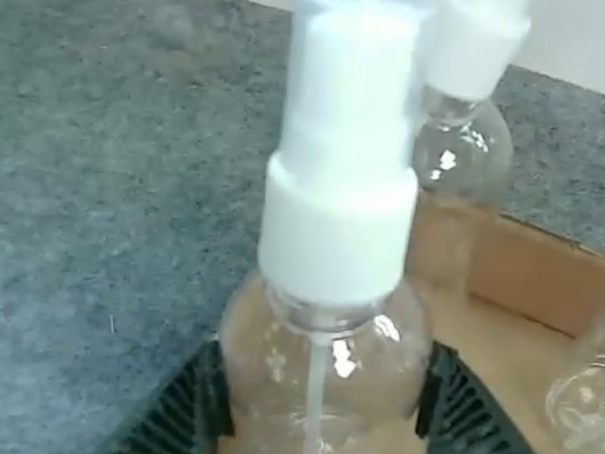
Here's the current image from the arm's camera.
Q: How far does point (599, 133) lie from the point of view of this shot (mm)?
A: 277 mm
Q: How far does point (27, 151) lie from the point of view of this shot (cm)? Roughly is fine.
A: 27 cm
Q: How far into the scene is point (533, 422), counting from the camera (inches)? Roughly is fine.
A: 7 in
